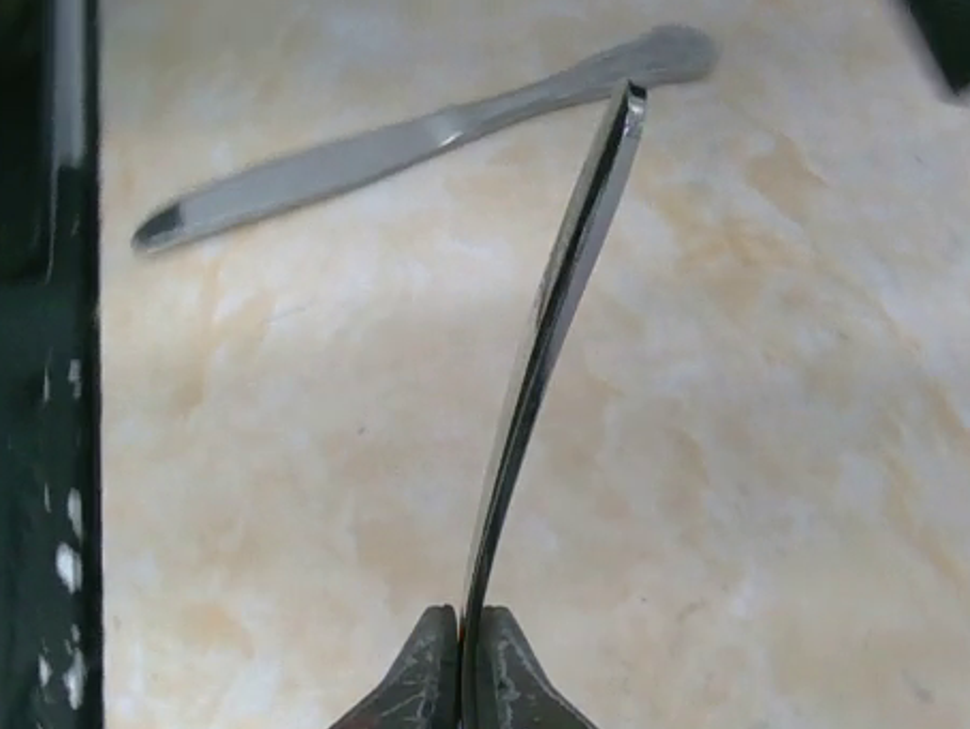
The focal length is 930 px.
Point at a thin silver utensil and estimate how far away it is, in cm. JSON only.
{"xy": [669, 56], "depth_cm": 35.6}
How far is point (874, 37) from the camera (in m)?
0.372
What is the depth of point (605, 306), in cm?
31.2
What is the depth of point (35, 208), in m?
0.297
